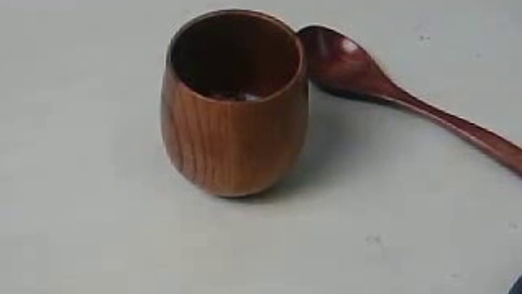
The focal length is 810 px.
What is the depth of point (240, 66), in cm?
42.2
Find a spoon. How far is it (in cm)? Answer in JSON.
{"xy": [343, 68], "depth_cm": 47.2}
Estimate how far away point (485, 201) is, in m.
0.432
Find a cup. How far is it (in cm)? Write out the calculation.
Position in the image: (233, 112)
Edges: (234, 10), (234, 196)
Apparent size = 196 - 10 = 186 px
Real size: about 9.1 cm
Depth = focal length * real size / apparent size = 810 * 9.1 / 186 = 39.6 cm
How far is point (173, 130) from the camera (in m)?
0.395
